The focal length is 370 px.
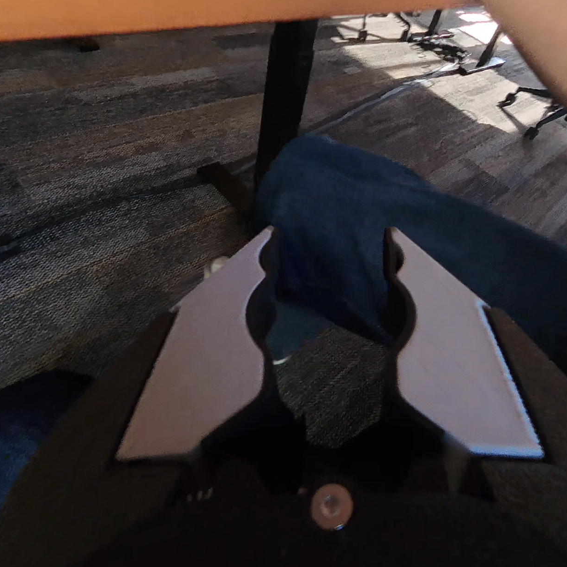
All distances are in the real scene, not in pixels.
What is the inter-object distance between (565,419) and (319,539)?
0.048 meters

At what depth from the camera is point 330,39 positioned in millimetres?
2031

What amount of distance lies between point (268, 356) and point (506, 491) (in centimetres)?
5.3

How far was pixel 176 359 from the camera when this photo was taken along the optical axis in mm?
84

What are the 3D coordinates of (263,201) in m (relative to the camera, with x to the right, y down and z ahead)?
(-0.013, -0.068, 0.304)

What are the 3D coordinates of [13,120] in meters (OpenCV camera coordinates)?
(-0.776, -0.486, 1.205)

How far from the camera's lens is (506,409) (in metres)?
0.065

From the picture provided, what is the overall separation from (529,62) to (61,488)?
1.080ft

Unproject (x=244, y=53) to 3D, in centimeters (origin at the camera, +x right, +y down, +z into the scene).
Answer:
(-16.8, -107.8, 172.5)

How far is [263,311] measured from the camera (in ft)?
0.334

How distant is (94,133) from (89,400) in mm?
1360

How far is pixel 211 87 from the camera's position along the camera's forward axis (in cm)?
149.8

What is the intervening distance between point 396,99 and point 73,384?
192.2 cm

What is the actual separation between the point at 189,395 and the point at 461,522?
2.00 inches

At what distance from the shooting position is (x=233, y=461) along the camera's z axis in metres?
0.064

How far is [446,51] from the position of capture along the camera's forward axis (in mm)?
2260

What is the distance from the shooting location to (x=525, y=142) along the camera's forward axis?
1.725m

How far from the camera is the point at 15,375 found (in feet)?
2.599
